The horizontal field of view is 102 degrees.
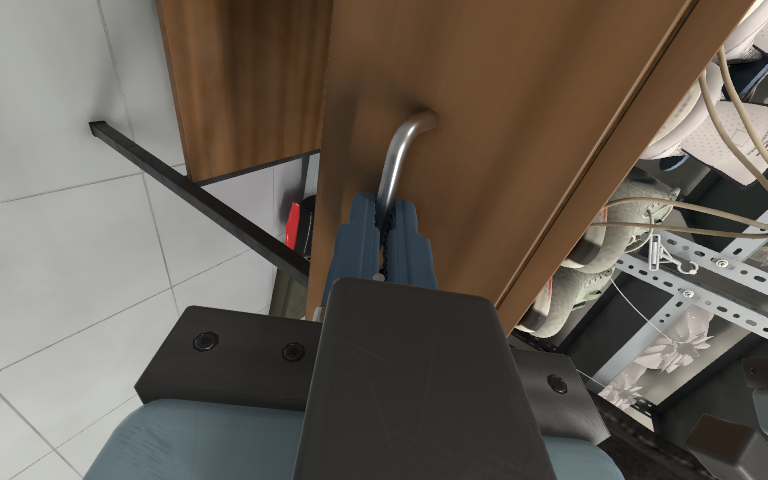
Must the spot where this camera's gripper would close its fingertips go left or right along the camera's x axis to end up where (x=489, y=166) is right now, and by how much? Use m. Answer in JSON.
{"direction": "right", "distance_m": 0.049}

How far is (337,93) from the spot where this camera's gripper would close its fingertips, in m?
0.071

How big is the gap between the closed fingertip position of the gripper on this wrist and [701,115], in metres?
0.301

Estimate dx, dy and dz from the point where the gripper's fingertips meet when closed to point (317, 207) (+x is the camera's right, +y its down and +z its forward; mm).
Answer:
(-43, -12, 53)

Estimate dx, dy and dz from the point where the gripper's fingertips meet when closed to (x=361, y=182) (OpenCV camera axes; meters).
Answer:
(-0.011, -0.023, 0.023)

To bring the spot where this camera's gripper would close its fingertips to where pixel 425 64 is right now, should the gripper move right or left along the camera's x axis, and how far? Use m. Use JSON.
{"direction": "right", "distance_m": 0.020}

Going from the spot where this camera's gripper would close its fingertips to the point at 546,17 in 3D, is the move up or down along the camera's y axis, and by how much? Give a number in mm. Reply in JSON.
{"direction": "up", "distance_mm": 66}

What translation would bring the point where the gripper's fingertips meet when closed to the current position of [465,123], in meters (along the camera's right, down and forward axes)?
(0.038, -0.040, -0.023)

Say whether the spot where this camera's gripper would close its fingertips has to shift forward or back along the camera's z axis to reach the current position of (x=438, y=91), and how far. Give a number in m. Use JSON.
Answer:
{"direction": "back", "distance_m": 0.022}

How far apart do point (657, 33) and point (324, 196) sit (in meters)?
0.167

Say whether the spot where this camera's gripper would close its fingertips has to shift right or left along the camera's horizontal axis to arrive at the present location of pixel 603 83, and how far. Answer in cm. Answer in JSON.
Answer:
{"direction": "right", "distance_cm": 7.6}

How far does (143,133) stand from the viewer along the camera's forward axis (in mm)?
720

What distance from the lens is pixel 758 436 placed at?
152mm

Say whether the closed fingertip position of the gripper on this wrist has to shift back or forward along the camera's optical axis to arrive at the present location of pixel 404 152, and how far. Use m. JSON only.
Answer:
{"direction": "back", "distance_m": 0.031}

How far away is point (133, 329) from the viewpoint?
0.948m

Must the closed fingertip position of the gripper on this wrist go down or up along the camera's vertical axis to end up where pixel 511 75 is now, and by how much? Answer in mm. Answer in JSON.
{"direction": "up", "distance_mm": 52}

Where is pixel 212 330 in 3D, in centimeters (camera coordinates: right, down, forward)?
(-3.6, 1.9, 6.6)

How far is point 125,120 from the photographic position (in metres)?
0.680

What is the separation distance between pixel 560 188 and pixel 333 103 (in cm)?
12.0

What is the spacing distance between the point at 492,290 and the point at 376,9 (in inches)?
5.64
